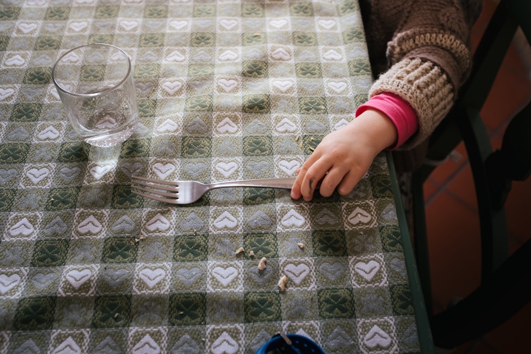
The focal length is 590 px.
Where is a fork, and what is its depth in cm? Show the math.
Location: (195, 188)
Endpoints: (131, 190), (292, 183)
Span in pixels = √((292 − 131)² + (190 − 183)²) = 161 px
Physical span ≈ 14.8 cm
Depth = focal length × physical span / span in pixels = 590 × 14.8 / 161 = 54.2 cm
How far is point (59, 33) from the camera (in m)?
0.67
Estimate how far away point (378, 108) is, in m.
0.58
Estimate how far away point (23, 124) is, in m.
0.59
